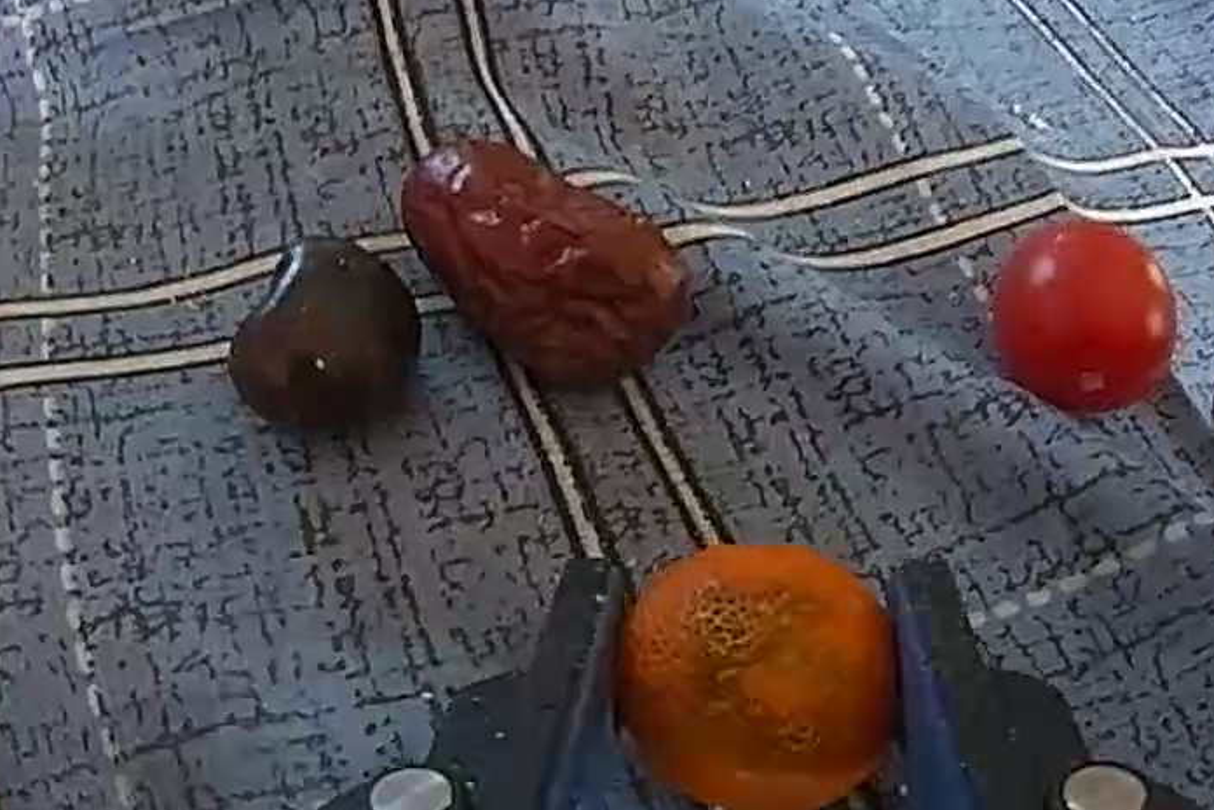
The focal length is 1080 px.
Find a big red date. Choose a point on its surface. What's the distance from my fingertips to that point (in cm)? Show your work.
Where the fingertips would meet: pixel (756, 588), depth ≈ 13.1 cm
Big red date: pixel (543, 257), depth ≈ 13.8 cm
Forward = object depth - fingertip depth = 13.8 - 13.1 = 0.7 cm
Right of the fingertips ≈ -2.8 cm
Down from the fingertips ≈ -4.1 cm
Distance = sqrt(forward^2 + right^2 + down^2) = sqrt(0.7^2 + (-2.8)^2 + (-4.1)^2) = 5.0 cm
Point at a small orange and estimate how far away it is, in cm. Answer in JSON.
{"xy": [757, 681], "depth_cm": 10.1}
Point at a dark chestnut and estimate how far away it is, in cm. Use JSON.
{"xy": [325, 336], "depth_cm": 12.7}
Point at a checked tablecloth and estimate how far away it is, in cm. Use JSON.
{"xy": [1115, 61], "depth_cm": 24.2}
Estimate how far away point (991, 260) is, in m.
0.182
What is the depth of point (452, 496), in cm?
13.5
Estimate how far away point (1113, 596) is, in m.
0.141
